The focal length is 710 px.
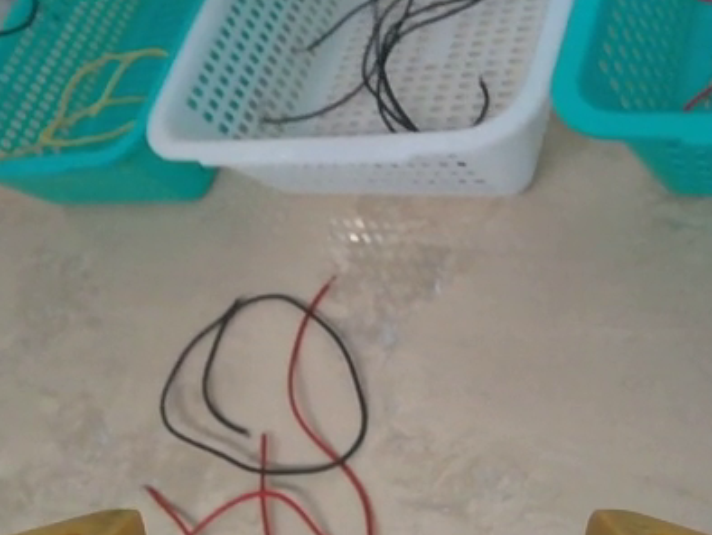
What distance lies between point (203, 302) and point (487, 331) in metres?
0.219

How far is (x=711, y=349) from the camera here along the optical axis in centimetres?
34.2

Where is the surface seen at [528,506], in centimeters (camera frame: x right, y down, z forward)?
(8.5, 11.8, 34.6)

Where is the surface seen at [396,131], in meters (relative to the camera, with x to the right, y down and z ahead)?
(0.028, -0.095, 0.500)

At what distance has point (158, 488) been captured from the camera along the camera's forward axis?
455 mm

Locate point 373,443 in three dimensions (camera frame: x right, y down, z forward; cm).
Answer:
(1.0, 10.0, 40.1)

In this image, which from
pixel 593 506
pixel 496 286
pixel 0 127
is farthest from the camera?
pixel 0 127

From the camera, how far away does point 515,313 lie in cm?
40.0

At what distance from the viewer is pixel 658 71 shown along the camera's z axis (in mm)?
390

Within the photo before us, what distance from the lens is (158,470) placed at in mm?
462

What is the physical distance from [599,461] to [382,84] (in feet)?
1.011

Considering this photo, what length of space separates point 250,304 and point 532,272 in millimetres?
197

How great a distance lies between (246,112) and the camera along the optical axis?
0.514 m

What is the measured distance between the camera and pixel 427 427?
39.1 centimetres

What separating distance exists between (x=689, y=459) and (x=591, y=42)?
19.9 centimetres

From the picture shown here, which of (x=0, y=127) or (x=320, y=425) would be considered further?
(x=0, y=127)

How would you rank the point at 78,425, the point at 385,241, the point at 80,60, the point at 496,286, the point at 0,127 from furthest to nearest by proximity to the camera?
the point at 80,60 > the point at 0,127 > the point at 78,425 > the point at 385,241 > the point at 496,286

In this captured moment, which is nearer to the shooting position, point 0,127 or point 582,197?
point 582,197

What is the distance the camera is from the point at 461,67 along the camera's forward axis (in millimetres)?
501

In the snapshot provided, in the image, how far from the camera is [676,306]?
0.360 metres

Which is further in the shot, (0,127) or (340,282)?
(0,127)

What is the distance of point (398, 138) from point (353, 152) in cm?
2.6

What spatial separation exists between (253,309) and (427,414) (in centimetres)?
15.5
